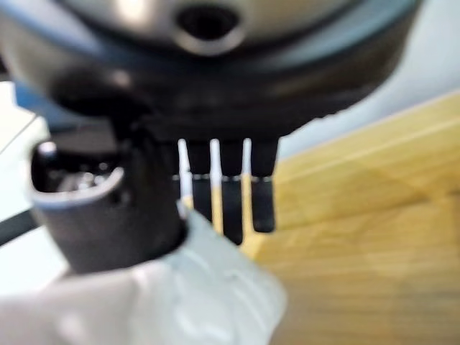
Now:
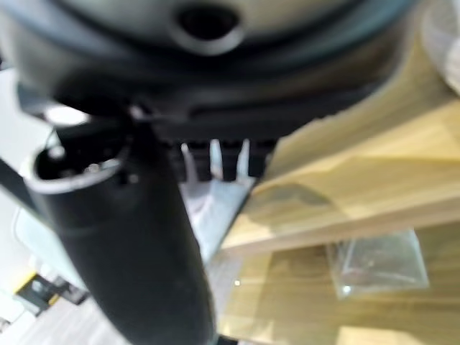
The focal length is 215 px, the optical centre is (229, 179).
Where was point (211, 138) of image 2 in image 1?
on the gripper
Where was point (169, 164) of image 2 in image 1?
on the gripper
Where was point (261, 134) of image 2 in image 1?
on the gripper
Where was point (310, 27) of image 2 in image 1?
on the gripper
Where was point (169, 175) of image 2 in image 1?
on the gripper
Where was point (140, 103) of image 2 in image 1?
on the gripper
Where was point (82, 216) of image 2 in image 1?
on the gripper
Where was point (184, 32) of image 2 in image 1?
on the gripper
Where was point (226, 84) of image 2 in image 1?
on the gripper
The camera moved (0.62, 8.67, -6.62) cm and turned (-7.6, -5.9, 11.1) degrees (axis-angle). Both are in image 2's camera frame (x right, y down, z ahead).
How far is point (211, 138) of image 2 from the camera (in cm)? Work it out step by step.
Match in image 1: it moves with the camera, so can't triangulate
Depth by eye ≈ 7.1 cm
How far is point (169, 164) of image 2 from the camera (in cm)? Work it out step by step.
Match in image 1: it moves with the camera, so can't triangulate
Depth by eye ≈ 6.5 cm
